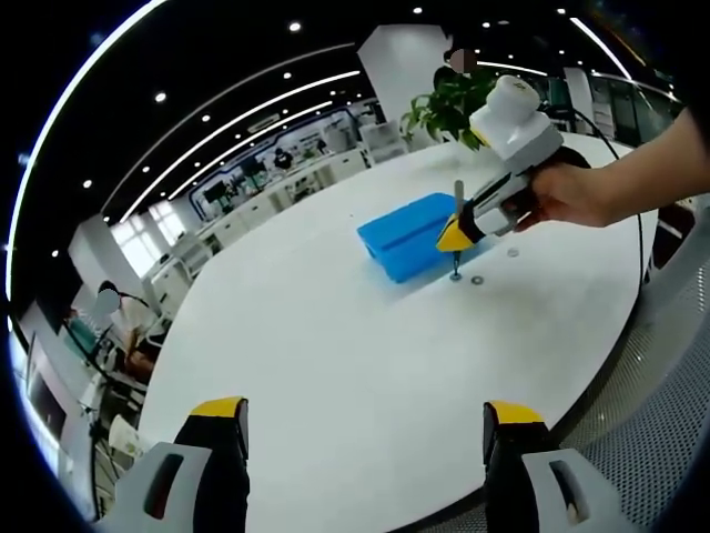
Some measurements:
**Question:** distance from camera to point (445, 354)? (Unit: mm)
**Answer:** Seen from the camera, point (445, 354) lies at a depth of 210 millimeters.

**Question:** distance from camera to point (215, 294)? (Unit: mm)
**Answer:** Seen from the camera, point (215, 294) lies at a depth of 562 millimeters.

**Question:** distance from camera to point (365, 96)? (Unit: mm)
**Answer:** Seen from the camera, point (365, 96) lies at a depth of 4223 millimeters.

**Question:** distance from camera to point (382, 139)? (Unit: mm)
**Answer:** Seen from the camera, point (382, 139) lies at a depth of 2422 millimeters.

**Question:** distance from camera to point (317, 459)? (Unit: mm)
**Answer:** Seen from the camera, point (317, 459) lies at a depth of 168 millimeters.

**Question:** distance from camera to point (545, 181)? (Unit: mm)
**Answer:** Seen from the camera, point (545, 181) lies at a depth of 140 millimeters.

